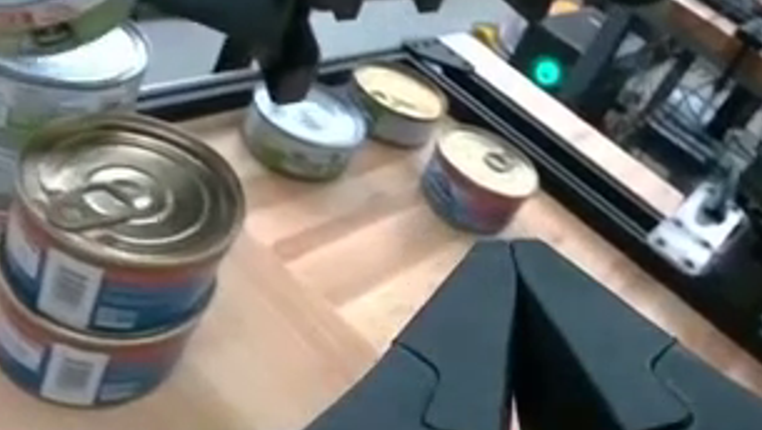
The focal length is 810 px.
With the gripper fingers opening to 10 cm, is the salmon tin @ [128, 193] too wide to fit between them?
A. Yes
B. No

B

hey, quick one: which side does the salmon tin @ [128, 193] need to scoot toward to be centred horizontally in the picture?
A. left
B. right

B

